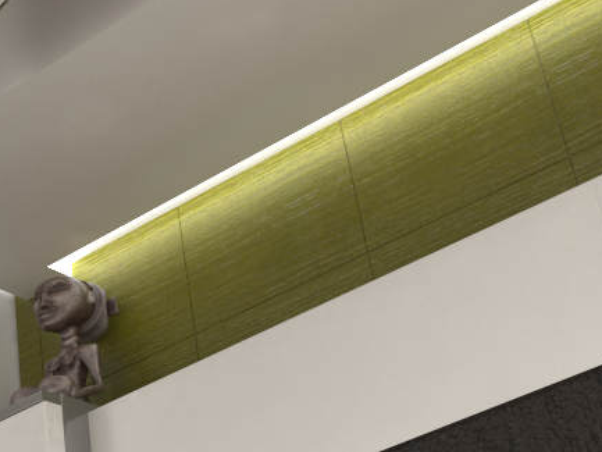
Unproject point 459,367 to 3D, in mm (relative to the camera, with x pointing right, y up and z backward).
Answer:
(290, -259, -2236)

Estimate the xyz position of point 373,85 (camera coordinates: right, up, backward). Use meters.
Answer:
(0.17, 0.33, -2.90)

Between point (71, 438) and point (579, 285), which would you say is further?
point (71, 438)

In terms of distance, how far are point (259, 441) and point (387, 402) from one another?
0.30 m

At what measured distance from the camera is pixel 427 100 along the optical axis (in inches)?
115

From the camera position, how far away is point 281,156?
10.3 feet

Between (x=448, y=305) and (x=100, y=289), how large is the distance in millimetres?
1231

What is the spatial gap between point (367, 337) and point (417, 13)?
756mm

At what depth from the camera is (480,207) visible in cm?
273

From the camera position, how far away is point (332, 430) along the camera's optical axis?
2.35m

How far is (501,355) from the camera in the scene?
2.19 m

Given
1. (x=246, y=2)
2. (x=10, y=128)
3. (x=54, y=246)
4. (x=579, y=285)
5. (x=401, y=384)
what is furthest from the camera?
(x=54, y=246)

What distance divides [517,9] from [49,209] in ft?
4.11

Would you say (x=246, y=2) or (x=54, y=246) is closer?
(x=246, y=2)

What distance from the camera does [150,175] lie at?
3.07 meters

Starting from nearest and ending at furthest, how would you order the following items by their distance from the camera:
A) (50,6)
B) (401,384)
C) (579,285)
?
(50,6) → (579,285) → (401,384)

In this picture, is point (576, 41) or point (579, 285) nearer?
point (579, 285)

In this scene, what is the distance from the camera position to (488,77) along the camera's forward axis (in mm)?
2846

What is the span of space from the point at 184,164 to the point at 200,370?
65cm

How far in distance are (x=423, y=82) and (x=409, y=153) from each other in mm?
181

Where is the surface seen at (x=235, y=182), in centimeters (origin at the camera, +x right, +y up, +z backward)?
(-17, 11, -319)

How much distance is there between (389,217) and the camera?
2.87 metres

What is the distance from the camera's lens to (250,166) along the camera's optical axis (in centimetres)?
318
